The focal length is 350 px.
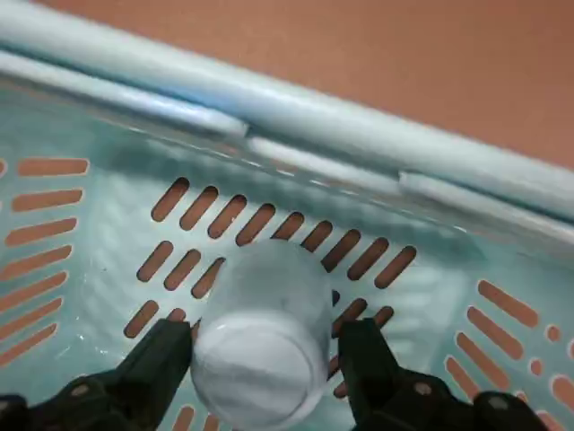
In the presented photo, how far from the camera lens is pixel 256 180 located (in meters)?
0.212

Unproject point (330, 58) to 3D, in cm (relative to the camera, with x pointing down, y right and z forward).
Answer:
(-9.4, 2.4, 20.3)

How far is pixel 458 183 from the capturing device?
0.062 meters

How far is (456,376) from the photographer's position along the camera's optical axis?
20.2 cm

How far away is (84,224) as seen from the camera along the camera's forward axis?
210 mm

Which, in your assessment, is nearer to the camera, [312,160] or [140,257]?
[312,160]

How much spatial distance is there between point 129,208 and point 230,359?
136 millimetres

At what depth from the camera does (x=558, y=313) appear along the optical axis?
0.481 ft

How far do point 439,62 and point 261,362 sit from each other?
191 millimetres

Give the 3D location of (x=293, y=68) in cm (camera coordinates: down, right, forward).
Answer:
(-8.9, 0.2, 20.4)

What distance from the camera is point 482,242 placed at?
196 mm

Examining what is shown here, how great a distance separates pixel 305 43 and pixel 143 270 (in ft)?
0.565

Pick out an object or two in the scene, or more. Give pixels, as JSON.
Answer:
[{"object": "pale blue IKEA cup", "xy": [265, 304]}]

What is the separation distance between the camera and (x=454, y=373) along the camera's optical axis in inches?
8.01

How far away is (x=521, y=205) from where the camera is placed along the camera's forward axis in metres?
0.063

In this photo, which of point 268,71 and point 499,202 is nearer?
point 499,202

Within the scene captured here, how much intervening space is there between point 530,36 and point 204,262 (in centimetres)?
23.6

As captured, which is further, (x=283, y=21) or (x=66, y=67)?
(x=283, y=21)
